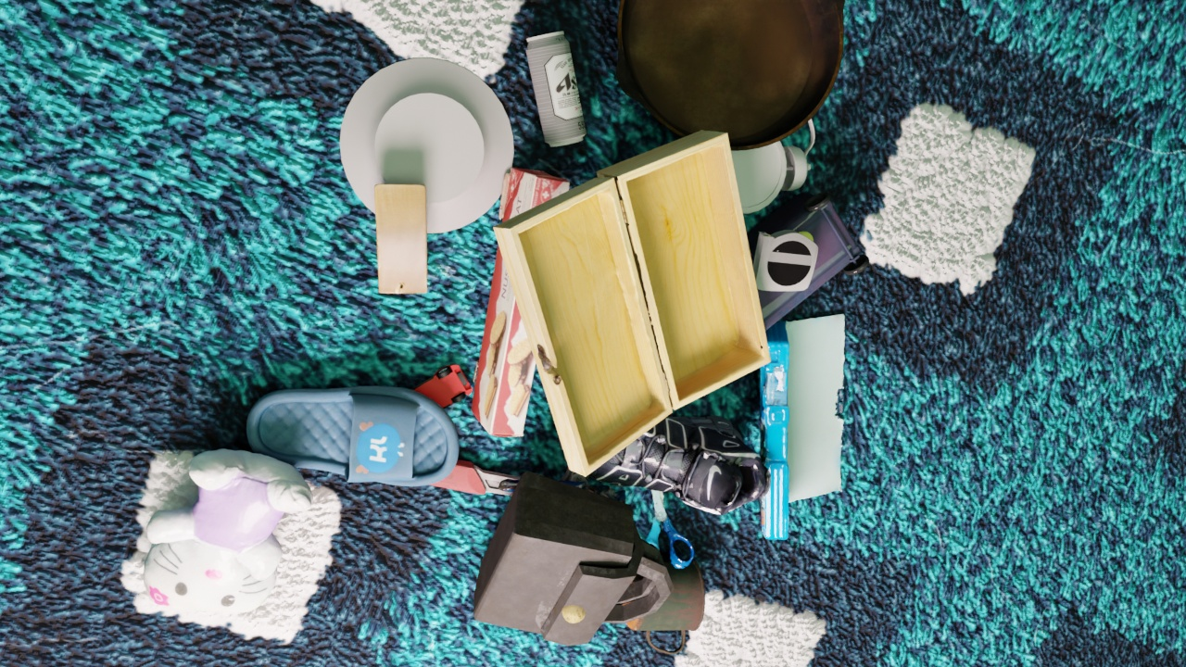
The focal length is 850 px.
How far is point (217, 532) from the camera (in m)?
0.811
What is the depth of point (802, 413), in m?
0.985
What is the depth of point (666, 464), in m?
0.874
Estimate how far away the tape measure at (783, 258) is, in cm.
88.2
